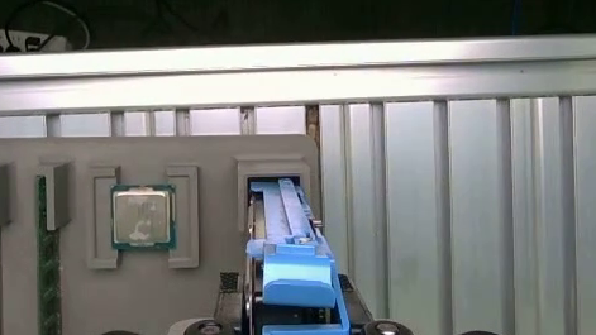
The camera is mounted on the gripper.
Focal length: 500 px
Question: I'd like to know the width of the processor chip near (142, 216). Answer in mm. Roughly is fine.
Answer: roughly 37 mm

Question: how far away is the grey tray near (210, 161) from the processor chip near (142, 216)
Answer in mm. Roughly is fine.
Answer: roughly 50 mm

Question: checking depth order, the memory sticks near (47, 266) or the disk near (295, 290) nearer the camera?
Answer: the disk

